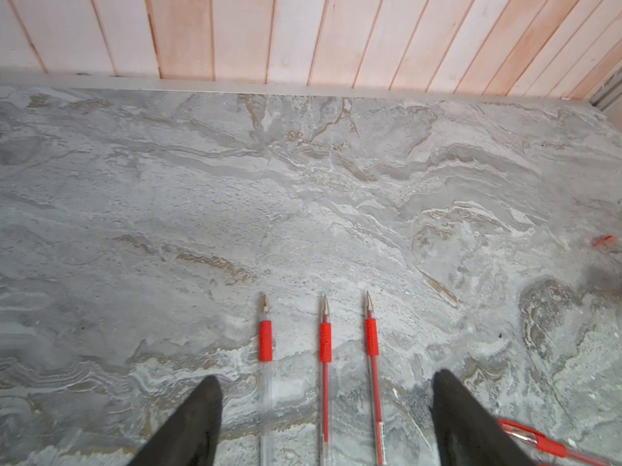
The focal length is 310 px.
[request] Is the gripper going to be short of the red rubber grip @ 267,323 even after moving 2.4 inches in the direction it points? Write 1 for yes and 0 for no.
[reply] 1
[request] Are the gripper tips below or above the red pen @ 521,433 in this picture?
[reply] The gripper tips appear above the red pen @ 521,433 in the picture.
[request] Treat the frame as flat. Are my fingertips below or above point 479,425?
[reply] In the frame, the fingertips are above point 479,425.
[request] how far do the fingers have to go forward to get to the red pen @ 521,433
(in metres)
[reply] The axial distance from the jaws to the red pen @ 521,433 is 0.092 metres.
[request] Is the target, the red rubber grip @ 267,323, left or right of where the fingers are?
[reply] To bring the tool in line with the red rubber grip @ 267,323, nudge it left.
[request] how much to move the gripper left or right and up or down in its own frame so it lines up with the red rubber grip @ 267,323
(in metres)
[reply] The alignment correction needed for the red rubber grip @ 267,323 in the end effector's frame is 0.050 metres left and 0.103 metres down.
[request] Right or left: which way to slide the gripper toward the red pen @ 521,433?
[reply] To bring the tool in line with the red pen @ 521,433, nudge it right.
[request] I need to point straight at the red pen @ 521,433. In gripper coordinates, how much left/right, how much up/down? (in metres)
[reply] The sideways and vertical offset from the gripper's axis to the red pen @ 521,433 is 0.168 metres right and 0.192 metres down.
